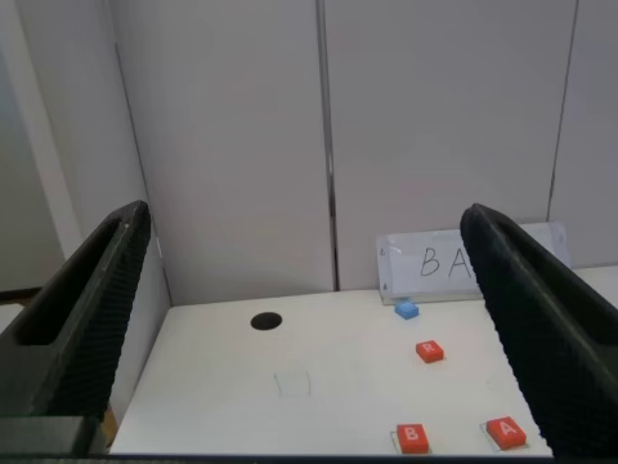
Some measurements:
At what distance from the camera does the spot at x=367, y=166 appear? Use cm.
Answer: I'd estimate 76 centimetres.
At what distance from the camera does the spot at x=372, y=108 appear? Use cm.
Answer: I'd estimate 73 centimetres.
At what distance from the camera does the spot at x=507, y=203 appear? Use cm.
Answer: I'd estimate 81 centimetres.
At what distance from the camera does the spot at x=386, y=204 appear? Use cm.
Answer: I'd estimate 79 centimetres.
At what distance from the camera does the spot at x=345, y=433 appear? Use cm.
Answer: I'd estimate 53 centimetres.
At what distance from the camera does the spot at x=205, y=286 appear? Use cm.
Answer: I'd estimate 84 centimetres.
